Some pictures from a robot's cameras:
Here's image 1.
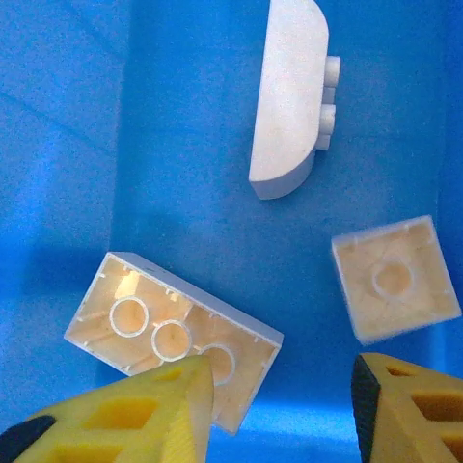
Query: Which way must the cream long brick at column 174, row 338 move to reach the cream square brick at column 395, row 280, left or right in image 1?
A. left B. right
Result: B
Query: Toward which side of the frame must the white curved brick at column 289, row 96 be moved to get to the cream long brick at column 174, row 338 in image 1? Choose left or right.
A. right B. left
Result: B
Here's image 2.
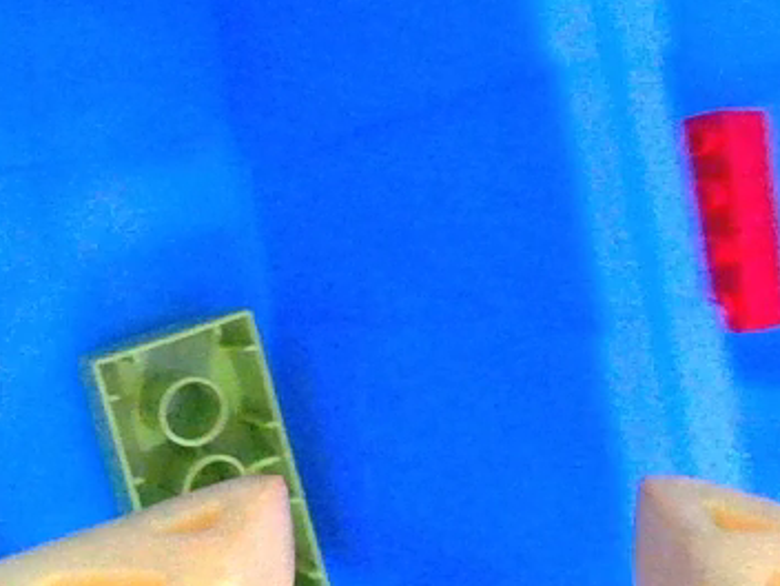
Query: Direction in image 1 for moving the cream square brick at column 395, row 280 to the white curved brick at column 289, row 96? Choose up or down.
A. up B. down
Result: A
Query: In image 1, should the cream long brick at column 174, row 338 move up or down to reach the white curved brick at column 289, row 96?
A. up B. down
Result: A
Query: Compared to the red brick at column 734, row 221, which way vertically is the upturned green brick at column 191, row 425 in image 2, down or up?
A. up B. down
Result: B
